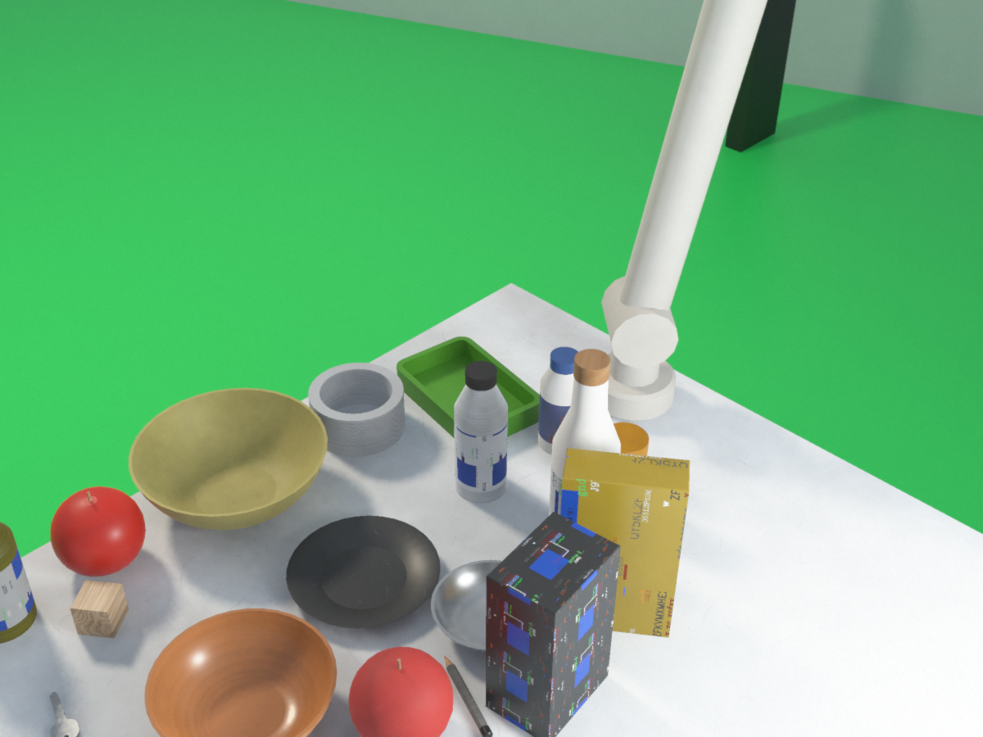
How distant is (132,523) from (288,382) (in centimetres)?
163.9

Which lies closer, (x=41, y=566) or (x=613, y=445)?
(x=613, y=445)

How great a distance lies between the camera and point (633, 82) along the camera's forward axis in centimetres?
404.0

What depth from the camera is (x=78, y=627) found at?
1071 mm

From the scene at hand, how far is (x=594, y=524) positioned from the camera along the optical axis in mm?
1008

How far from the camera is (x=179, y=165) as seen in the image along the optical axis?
3558mm

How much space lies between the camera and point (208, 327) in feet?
9.525

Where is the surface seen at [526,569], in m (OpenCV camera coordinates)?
(0.026, 0.153, 0.928)

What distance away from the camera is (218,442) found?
1258 millimetres

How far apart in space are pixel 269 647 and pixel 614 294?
0.510 m

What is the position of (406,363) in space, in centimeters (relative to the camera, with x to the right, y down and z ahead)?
(-9.4, -0.6, 135.9)

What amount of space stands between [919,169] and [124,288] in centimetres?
225.2

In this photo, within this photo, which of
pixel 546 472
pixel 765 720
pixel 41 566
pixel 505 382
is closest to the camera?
pixel 765 720

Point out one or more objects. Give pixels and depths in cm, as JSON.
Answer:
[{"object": "bowl", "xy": [228, 457], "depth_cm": 125.6}, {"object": "pencil", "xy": [468, 699], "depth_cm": 101.3}]

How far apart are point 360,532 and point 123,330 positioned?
1898 mm

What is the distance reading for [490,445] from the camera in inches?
46.05

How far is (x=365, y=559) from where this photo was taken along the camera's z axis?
45.10 inches

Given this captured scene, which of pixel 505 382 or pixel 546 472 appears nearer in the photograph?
pixel 546 472
